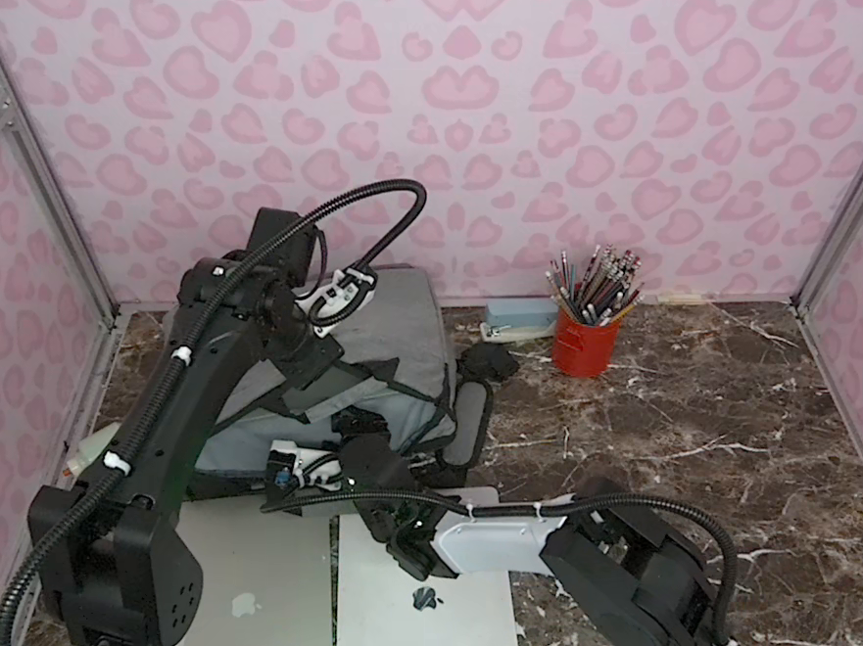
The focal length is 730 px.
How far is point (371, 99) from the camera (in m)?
0.997
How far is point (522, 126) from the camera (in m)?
1.031
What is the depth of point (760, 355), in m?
1.160
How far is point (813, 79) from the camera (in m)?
0.978
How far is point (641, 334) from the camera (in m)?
1.195
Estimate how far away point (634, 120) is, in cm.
102.6
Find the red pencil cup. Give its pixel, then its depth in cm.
(578, 347), 108.3 cm
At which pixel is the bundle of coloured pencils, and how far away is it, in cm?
(608, 286), 104.2 cm
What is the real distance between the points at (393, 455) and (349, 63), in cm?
53.3
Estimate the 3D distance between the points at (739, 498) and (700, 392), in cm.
18.2
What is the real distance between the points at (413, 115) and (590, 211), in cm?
32.2
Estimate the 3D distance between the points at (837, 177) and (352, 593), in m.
0.918
